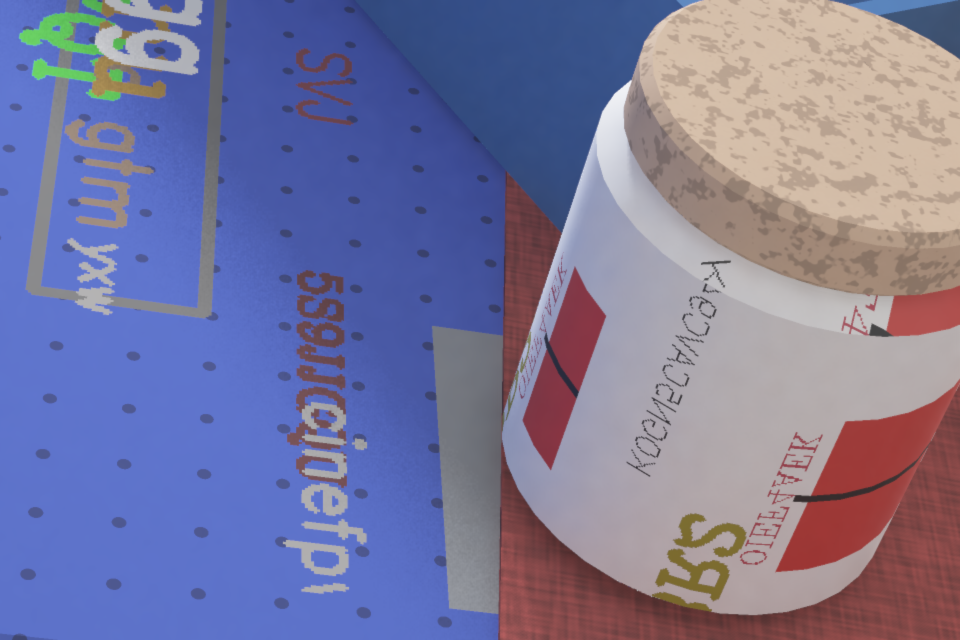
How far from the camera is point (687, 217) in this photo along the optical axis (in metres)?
0.411

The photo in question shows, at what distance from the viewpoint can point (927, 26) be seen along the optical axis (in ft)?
1.721

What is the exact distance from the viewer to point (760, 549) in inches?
17.52

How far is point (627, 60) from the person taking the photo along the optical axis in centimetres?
51.4

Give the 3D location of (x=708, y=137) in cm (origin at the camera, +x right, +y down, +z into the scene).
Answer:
(4.1, -3.3, 40.9)

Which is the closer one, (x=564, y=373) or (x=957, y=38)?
(x=564, y=373)

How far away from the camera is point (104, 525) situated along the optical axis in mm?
446

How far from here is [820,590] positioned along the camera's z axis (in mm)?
462

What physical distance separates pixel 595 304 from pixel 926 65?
8.1cm

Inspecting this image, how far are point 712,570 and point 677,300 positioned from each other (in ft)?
0.207

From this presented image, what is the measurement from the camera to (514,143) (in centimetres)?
55.7

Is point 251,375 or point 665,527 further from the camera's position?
point 251,375

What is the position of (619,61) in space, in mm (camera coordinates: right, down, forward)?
(32, -58, 516)

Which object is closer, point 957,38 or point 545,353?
point 545,353

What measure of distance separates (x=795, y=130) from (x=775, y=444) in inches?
2.31

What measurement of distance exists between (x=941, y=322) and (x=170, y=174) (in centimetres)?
19.8

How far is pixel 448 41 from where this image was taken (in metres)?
0.571
